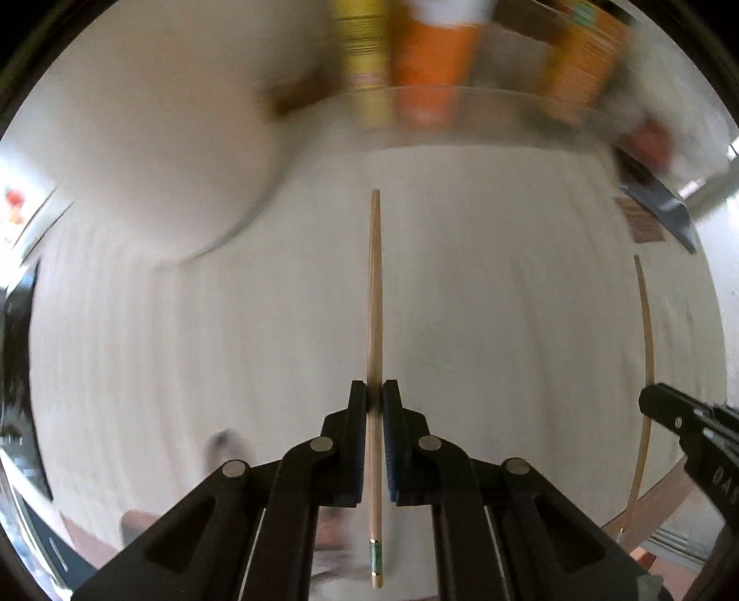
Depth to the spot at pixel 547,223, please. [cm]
The camera is separated from the spot at pixel 547,223 by 18.1 centimeters.
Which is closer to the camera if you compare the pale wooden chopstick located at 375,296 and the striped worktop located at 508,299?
Between the pale wooden chopstick located at 375,296 and the striped worktop located at 508,299, the one that comes first in depth is the pale wooden chopstick.
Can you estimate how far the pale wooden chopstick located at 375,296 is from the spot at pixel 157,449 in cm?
Measured point to point, the spot at pixel 157,449 and the pale wooden chopstick located at 375,296 are 20.9 centimeters apart.
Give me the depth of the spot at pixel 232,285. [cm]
The camera depth at the spot at pixel 232,285 is 17.9 centimeters.
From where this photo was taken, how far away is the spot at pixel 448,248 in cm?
The distance from the camera to the spot at pixel 448,248 is 17.9 centimeters.
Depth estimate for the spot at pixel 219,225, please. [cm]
The z-distance from the camera to the spot at pixel 219,225 is 17.4 centimeters.
